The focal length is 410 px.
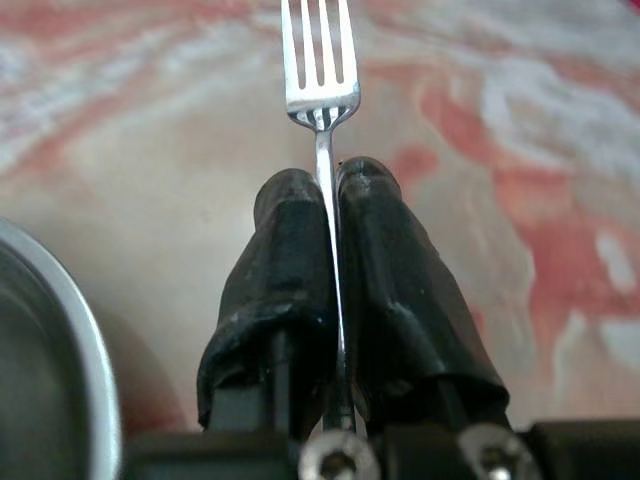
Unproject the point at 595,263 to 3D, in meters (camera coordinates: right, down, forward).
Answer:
(0.111, 0.011, 0.162)

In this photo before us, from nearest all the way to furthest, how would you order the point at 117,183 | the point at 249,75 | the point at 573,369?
the point at 573,369
the point at 117,183
the point at 249,75

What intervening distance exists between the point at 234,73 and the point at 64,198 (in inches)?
4.42

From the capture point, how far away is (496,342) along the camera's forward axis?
0.458 feet

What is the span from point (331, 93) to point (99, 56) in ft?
0.61

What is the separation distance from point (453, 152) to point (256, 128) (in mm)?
97

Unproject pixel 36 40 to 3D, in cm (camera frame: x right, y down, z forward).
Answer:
(-16.9, -11.8, 24.3)

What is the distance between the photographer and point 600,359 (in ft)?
0.45

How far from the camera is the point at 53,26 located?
253 millimetres

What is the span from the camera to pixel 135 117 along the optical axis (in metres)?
0.20

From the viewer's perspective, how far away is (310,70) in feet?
0.40

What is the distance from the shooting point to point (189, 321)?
0.14 metres

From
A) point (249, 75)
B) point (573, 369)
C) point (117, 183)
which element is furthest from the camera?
point (249, 75)

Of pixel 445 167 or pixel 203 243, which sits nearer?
pixel 203 243

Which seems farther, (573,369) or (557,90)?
(557,90)

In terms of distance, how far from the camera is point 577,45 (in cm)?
26.4

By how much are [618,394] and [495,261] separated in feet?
0.19

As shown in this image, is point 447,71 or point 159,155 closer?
point 159,155

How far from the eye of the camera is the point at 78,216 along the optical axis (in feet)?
0.54

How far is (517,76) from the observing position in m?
0.24

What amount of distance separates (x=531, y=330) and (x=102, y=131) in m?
0.21

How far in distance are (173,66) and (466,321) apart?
0.22 meters

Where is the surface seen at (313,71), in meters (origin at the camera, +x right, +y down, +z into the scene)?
(-0.002, -0.050, 0.123)
